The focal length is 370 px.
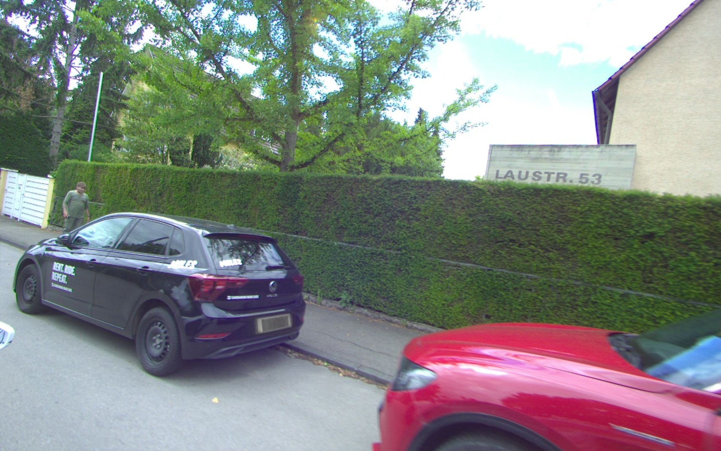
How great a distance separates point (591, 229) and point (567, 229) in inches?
10.8

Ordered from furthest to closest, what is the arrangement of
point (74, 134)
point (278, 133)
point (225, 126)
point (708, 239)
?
point (74, 134), point (278, 133), point (225, 126), point (708, 239)

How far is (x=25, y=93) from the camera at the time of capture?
20300mm

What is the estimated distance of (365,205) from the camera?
6.58 meters

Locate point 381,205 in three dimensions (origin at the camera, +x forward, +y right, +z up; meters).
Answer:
(6.41, 0.33, 0.51)

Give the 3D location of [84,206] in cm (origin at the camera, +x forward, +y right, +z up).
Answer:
(1006, -753, 76)

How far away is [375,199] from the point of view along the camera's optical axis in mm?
6512

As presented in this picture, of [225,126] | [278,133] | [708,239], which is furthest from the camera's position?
[278,133]

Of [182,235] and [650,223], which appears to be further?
[650,223]

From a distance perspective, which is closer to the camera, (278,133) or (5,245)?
(278,133)

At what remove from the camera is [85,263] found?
3.96 meters

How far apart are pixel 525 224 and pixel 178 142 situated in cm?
1477

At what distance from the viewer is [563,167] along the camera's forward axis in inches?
404

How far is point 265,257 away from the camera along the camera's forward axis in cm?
475

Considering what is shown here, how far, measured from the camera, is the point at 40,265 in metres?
4.42

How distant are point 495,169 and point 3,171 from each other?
67.1ft

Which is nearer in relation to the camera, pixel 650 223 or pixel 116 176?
pixel 650 223

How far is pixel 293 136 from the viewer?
30.4ft

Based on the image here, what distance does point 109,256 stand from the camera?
391 centimetres

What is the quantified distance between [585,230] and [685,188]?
22.7ft

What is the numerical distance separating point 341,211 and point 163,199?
5.78 metres

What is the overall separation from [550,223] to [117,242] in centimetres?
531

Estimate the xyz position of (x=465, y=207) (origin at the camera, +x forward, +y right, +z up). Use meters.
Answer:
(5.65, 1.58, 0.41)
